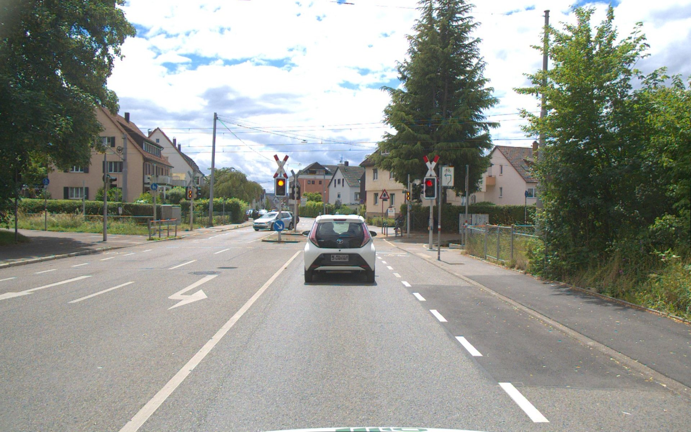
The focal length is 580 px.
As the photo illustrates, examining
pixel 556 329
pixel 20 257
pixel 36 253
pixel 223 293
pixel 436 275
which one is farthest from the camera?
pixel 36 253

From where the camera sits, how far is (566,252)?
13198mm

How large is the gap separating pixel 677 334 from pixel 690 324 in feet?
2.49

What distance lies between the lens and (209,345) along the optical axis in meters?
6.70

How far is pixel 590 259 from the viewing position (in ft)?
40.7

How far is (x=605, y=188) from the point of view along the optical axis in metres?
13.2

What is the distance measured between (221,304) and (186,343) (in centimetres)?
309

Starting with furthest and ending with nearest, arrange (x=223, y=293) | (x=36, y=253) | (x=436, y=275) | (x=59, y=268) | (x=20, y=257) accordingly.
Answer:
(x=36, y=253)
(x=20, y=257)
(x=59, y=268)
(x=436, y=275)
(x=223, y=293)

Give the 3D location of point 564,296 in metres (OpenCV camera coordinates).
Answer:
(3.92, 1.47, 10.70)

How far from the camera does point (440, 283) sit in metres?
13.0

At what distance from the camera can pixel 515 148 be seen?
77.2 meters

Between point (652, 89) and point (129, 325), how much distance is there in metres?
10.5

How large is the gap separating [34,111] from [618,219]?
18.3 meters

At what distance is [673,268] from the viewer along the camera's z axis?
9.14 m

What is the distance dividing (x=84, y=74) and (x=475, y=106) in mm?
24284

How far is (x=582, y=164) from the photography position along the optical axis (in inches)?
491

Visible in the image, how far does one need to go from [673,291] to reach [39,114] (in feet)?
63.8

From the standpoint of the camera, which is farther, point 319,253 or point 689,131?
point 319,253

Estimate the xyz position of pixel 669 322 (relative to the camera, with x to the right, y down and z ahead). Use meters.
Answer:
(4.37, 1.44, 7.96)

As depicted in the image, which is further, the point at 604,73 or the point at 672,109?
the point at 604,73

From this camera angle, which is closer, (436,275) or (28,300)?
(28,300)

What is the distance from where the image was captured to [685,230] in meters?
10.1

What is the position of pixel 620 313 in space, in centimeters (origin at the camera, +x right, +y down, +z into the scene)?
(407, 146, 880)
